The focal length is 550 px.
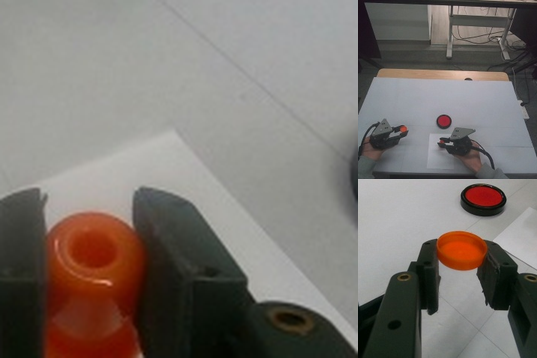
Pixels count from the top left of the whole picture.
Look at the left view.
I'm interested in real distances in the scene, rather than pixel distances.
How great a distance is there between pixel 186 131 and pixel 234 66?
3.8cm

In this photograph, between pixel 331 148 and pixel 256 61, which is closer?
pixel 331 148

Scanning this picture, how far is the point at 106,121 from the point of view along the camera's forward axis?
179 mm

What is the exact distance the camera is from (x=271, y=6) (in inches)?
9.06

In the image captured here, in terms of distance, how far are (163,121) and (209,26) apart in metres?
0.056

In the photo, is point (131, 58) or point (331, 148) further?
point (131, 58)

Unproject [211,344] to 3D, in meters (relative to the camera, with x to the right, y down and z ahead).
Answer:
(0.004, 0.022, 0.074)

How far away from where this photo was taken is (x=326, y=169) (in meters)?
0.173

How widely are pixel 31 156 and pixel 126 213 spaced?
0.037 meters

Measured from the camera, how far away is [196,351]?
0.074 meters

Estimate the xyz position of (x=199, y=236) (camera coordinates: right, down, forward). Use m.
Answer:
(0.003, 0.009, 0.085)

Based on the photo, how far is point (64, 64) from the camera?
19.7 cm

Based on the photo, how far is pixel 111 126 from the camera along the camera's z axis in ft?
0.582

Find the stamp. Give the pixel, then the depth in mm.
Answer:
(89, 296), 87 mm

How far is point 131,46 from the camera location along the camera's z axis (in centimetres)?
20.7

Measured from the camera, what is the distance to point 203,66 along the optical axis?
20.2cm

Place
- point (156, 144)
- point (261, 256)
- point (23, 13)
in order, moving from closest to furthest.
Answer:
point (261, 256), point (156, 144), point (23, 13)

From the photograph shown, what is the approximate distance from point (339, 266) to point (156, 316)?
0.080m
